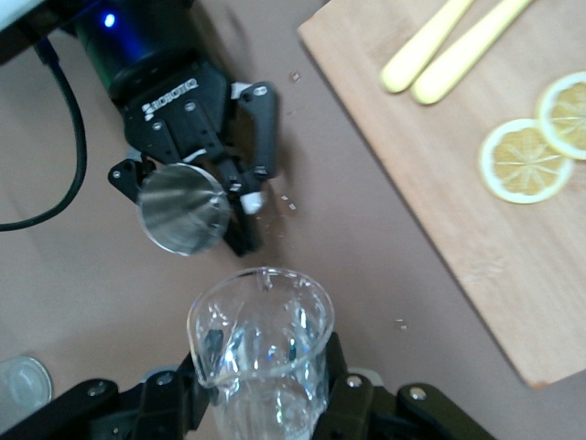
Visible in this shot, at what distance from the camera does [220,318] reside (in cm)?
15.2

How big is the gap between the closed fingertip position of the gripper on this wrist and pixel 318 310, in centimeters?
2.9

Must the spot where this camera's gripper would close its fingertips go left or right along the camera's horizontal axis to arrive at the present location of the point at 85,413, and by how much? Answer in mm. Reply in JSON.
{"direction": "left", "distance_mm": 48}

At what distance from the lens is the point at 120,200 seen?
0.347 metres

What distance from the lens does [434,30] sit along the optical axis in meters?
0.249

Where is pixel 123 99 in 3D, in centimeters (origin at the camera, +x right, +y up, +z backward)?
(-11.2, 7.9, -22.8)

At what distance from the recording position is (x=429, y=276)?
0.929 feet

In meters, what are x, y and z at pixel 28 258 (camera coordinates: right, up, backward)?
(-0.287, -0.039, -0.378)

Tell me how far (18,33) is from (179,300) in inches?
9.35

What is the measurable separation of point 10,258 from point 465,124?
467mm

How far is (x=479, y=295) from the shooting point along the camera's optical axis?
0.853 ft

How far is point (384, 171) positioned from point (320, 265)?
9.4 cm

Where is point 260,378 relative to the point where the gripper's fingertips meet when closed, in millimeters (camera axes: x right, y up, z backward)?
(-2, 4, 38)

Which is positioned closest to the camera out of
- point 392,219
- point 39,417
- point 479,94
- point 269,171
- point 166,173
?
point 39,417

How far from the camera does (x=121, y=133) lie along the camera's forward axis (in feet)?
1.120

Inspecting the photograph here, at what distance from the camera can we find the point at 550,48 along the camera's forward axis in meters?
0.238

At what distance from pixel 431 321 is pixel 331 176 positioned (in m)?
0.143

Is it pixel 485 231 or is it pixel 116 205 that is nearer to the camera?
pixel 485 231

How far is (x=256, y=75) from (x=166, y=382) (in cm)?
26.2

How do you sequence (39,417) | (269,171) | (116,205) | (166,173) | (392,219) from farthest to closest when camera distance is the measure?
(116,205), (392,219), (269,171), (166,173), (39,417)

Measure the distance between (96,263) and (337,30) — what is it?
0.314 metres

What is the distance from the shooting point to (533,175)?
0.799 ft

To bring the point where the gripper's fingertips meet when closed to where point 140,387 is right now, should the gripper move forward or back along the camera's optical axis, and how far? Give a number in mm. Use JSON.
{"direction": "back", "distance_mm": 46}

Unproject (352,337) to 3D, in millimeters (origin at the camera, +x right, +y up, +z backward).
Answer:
(49, -99, -301)

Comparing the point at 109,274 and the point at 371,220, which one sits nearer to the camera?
the point at 371,220

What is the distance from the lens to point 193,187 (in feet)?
0.653

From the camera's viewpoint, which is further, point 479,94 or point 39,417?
point 479,94
